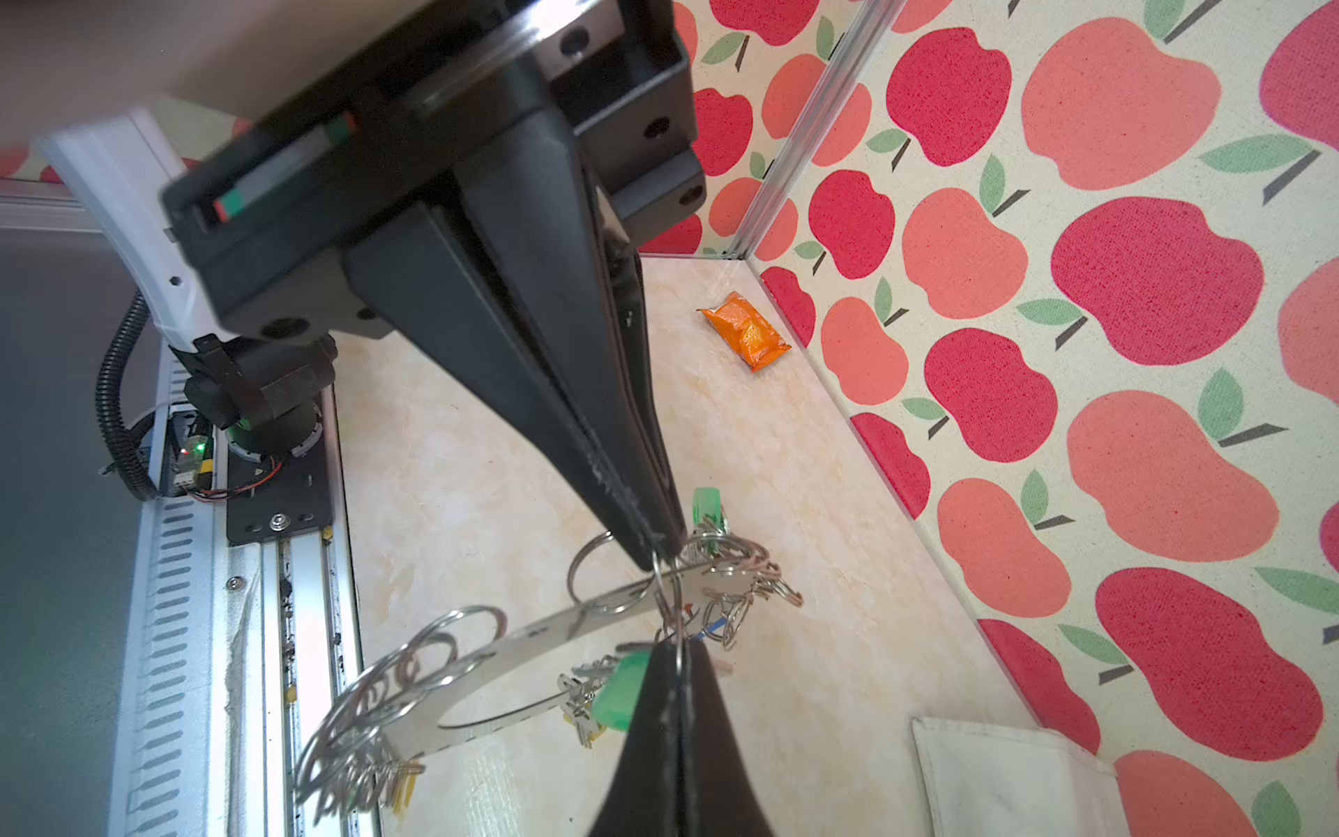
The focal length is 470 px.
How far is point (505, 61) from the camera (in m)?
0.084
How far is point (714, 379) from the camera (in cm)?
73.0
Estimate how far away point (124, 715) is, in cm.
31.8
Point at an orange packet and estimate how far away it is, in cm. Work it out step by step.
Pixel: (750, 335)
Endpoints: (722, 304), (773, 361)
Span in the image = sqrt((773 - 722)^2 + (361 - 304)^2) = 76 px
Real span ≈ 12.0 cm
Distance = focal length * real span / span in the image = 470 * 12.0 / 76 = 74.2 cm
